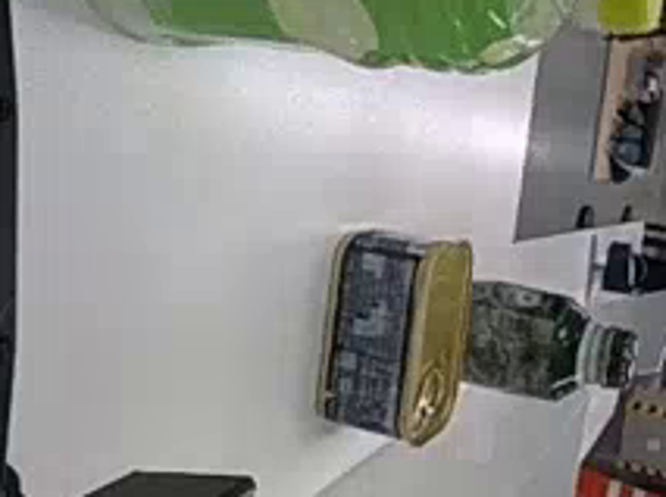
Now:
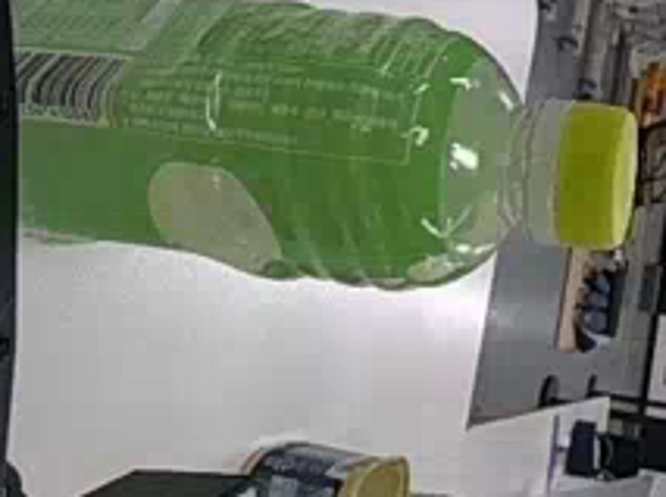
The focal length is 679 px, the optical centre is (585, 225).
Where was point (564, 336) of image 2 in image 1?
[599, 167]
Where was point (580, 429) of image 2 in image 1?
[616, 250]
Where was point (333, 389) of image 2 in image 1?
[401, 188]
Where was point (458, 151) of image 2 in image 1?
out of view
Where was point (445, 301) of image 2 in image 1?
[491, 117]
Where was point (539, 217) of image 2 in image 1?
[587, 9]
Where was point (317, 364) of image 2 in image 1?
[387, 165]
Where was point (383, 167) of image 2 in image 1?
out of view
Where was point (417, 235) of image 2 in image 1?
[487, 26]
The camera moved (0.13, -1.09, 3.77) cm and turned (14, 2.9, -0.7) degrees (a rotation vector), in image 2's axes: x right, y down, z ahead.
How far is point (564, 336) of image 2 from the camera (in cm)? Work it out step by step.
Same point in image 1: (599, 167)
Lens distortion: small
Without the rotation = (599, 167) rotated by (-14, -2.9, 0.7) degrees = (564, 334)
Disparity in y = 334 - 336 = -2 px, too small to triangulate
Estimated depth: about 494.5 cm
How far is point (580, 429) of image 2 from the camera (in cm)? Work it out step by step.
Same point in image 1: (616, 250)
Lens distortion: small
Without the rotation = (616, 250) rotated by (-14, -2.9, 0.7) degrees = (581, 421)
Disparity in y = 421 - 429 = -8 px, too small to triangulate
Estimated depth: about 151.3 cm
